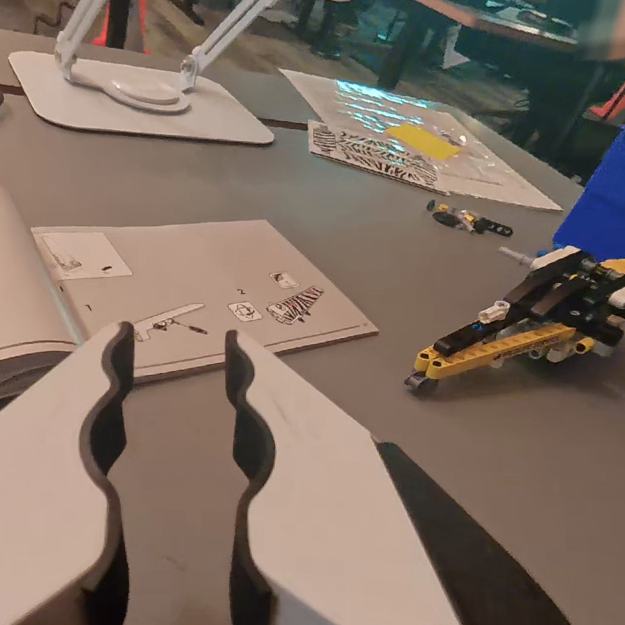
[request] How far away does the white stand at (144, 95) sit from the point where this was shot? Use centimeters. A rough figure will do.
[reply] 50 centimeters
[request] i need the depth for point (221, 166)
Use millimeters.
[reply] 464 millimeters
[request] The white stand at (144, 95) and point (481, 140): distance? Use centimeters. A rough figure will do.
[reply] 49 centimeters
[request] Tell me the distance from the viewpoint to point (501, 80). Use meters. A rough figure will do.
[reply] 5.83 meters
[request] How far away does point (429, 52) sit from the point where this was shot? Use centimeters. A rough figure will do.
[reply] 548 centimeters
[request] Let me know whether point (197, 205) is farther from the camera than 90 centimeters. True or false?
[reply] False
